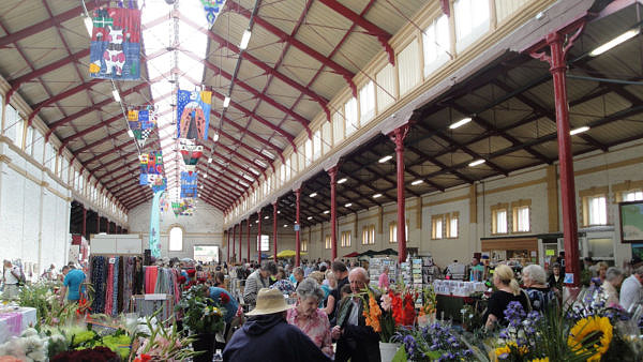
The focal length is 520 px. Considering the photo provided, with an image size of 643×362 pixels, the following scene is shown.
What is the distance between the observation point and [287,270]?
24938 mm

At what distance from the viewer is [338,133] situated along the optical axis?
2139cm

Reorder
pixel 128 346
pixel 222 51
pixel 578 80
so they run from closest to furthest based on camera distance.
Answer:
pixel 128 346 < pixel 578 80 < pixel 222 51

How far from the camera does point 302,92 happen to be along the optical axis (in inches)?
868

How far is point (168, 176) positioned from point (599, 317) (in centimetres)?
5252

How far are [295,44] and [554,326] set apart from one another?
1706cm

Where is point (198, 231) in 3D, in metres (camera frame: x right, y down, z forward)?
(-14.56, 6.04, 61.59)

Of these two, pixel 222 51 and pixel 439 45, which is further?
pixel 222 51

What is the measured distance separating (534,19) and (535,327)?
309 inches

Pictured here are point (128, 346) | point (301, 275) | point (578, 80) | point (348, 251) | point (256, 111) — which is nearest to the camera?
point (128, 346)

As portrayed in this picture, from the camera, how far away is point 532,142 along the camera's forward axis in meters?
19.1

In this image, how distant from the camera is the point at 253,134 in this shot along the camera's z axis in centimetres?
3095

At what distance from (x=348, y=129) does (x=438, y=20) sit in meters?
7.41

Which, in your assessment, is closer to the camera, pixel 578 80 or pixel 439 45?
pixel 439 45

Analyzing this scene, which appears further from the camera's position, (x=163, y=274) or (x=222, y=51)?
(x=222, y=51)

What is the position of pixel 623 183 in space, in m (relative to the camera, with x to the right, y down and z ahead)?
(10.29, 0.09, 17.70)

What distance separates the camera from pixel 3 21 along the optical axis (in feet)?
52.2

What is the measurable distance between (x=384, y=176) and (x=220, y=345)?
20.9 metres

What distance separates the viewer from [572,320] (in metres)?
2.47

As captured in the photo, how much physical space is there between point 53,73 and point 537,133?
1885 centimetres

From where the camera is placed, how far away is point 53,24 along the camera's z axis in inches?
656

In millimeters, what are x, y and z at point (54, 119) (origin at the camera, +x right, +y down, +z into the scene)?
(-13345, -3076, 25906)

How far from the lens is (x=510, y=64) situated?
11.2 m
